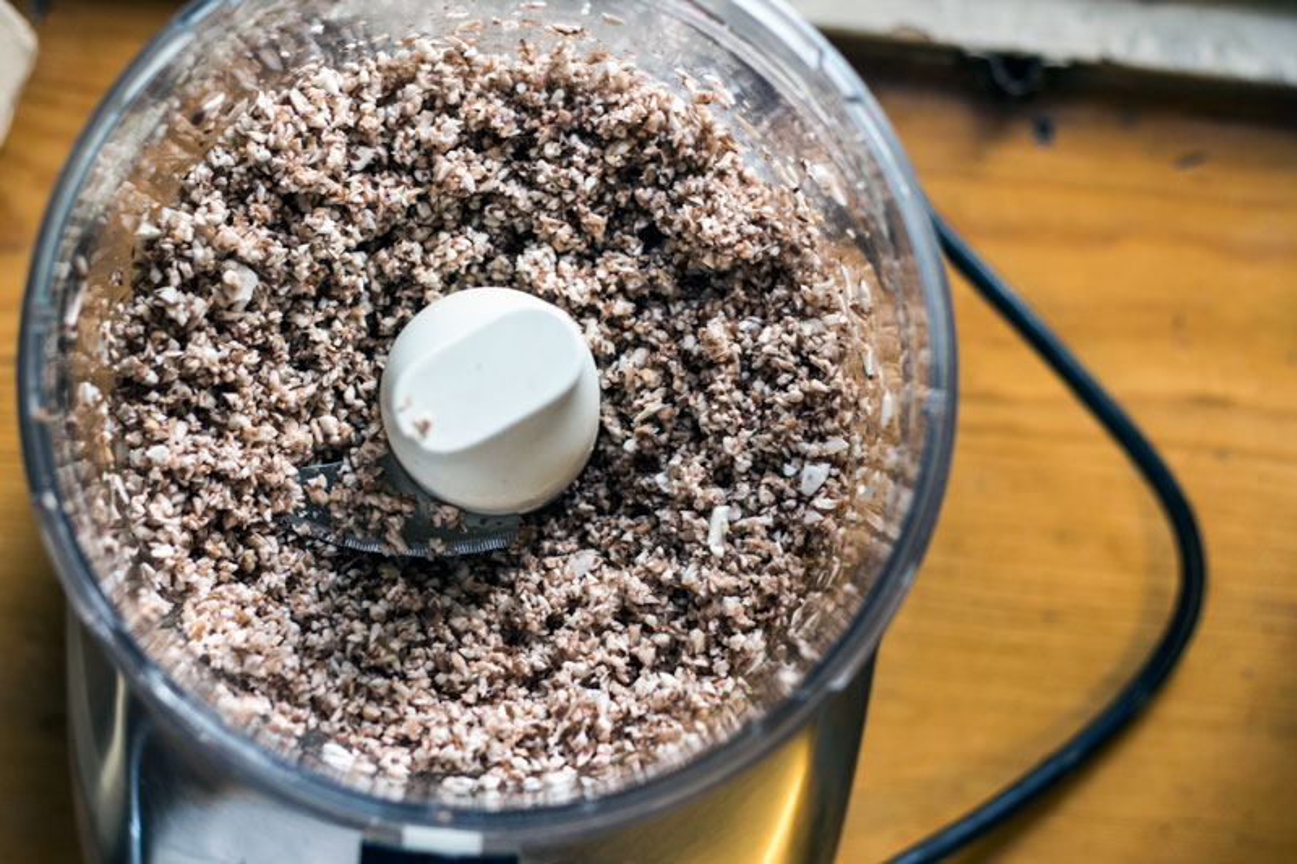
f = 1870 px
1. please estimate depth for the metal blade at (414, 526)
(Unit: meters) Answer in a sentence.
The camera depth at the metal blade at (414, 526) is 0.471m.
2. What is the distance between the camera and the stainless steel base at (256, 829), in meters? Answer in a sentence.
The stainless steel base at (256, 829) lies at roughly 0.458m from the camera.
